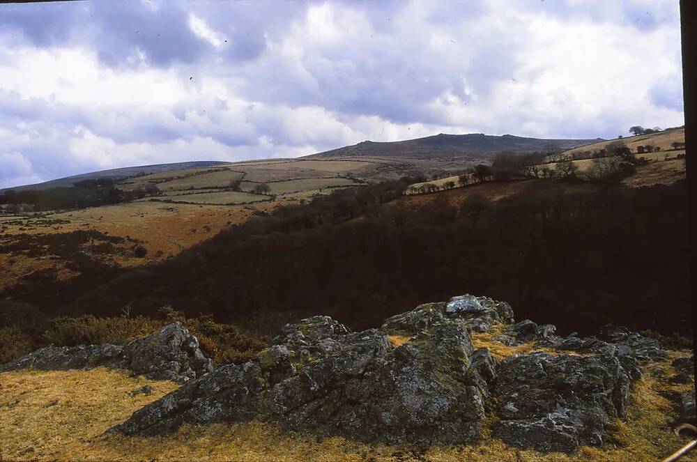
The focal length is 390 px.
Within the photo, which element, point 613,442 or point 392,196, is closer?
point 613,442

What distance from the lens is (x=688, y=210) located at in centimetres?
264

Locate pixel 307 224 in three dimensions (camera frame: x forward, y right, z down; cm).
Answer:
(3900, -413, -69)

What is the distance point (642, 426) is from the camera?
231 inches

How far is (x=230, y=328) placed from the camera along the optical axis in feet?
43.1

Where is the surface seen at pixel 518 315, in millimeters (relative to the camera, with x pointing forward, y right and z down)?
(20266, 8785, 4366)

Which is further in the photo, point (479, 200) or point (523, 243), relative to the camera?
point (479, 200)

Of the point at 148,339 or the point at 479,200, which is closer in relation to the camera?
the point at 148,339

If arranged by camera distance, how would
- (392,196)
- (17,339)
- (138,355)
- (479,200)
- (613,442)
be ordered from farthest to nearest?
(392,196), (479,200), (17,339), (138,355), (613,442)

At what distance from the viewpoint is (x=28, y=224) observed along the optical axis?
48656 mm

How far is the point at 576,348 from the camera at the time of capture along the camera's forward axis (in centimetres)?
893

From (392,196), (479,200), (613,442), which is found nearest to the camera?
(613,442)

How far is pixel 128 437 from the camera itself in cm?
614

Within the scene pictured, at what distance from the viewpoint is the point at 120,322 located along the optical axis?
12.5 m

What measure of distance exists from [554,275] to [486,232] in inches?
212

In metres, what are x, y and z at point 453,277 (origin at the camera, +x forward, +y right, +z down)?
(24.86, 6.66, 2.97)

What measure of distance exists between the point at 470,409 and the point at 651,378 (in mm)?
4338

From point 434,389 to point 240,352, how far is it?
6.03m

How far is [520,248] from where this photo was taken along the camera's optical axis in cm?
2531

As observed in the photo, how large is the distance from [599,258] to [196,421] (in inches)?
916

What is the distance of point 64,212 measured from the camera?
6556 cm

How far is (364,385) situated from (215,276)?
25.5 metres

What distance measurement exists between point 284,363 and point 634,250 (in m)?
22.8
